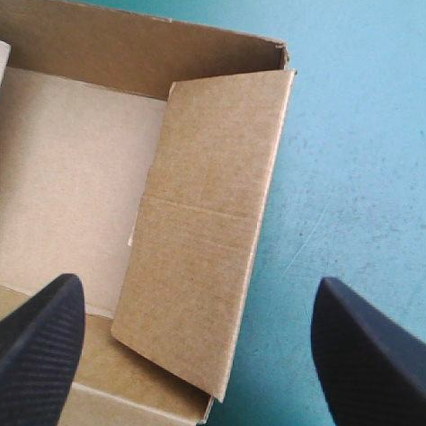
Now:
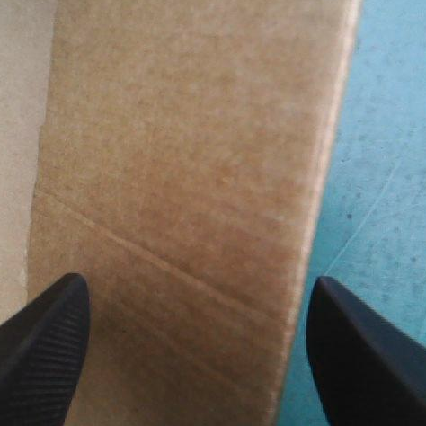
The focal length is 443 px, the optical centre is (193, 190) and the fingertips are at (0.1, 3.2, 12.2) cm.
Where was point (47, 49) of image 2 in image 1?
[157, 131]
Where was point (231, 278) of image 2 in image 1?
[238, 208]
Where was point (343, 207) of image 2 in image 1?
[297, 229]
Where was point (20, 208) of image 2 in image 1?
[131, 210]
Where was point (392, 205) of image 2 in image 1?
[323, 229]
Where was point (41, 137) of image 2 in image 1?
[150, 170]
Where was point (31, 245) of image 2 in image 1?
[138, 224]
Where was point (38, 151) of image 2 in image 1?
[146, 178]
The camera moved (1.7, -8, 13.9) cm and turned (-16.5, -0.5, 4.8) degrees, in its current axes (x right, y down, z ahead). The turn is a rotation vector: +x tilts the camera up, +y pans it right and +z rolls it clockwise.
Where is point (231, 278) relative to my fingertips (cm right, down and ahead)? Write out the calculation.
In image 1: (238, 208)
Lens distortion: small
With the camera's turn undone = (238, 208) rotated by (16.5, 0.5, -4.8) degrees = (239, 74)
Shift in y = 74 - 278 = -204 px
Pixels from centre = 74 - 190 = -116 px
Depth = (focal length * move down - pixels from centre * move ahead) / shift = (443 * (-8) - (-116) * 13.9) / (-204) = (-3544 - (-1612.4)) / (-204) = -1931.6 / (-204) = 9.5 cm
Right of the camera = (x - centre x) * depth / focal length = (231 - 193) * 9.5 / 443 = 0.8 cm
Down from the camera = (y - centre y) * depth / focal length = (278 - 190) * 9.5 / 443 = 1.9 cm
From the fingertips = (right, down, depth) - fingertips = (0.8, 1.9, 9.5) - (0.1, 3.2, 12.2) = (0.7, -1.3, -2.7) cm
Between the fingers? no
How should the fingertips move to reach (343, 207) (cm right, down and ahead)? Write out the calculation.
In image 1: (297, 229)
Lens distortion: small
With the camera's turn undone = (297, 229) rotated by (16.5, 0.5, -4.8) degrees = (301, 91)
Shift in y = 91 - 207 = -116 px
Pixels from centre = 91 - 190 = -99 px
Depth = (focal length * move down - pixels from centre * move ahead) / shift = (443 * (-8) - (-99) * 13.9) / (-116) = (-3544 - (-1376.1)) / (-116) = -2167.9 / (-116) = 18.7 cm
Right of the camera = (x - centre x) * depth / focal length = (343 - 193) * 18.7 / 443 = 6.3 cm
Down from the camera = (y - centre y) * depth / focal length = (207 - 190) * 18.7 / 443 = 0.7 cm
From the fingertips = (right, down, depth) - fingertips = (6.3, 0.7, 18.7) - (0.1, 3.2, 12.2) = (6.2, -2.5, 6.5) cm
Between the fingers? no
